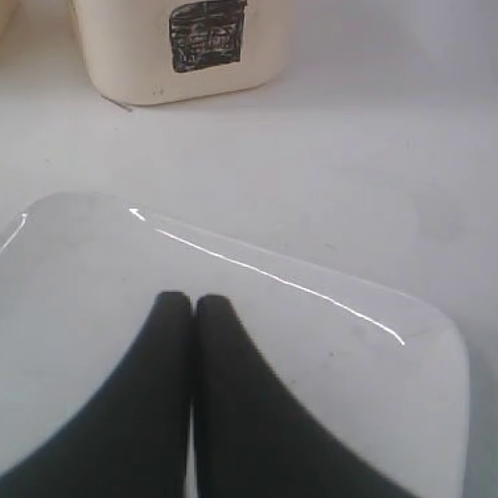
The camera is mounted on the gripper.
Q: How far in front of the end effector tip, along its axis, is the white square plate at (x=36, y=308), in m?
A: 0.199 m
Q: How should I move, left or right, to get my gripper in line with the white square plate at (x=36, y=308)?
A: left
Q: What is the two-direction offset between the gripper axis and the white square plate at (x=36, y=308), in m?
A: left by 0.082 m, down by 0.120 m
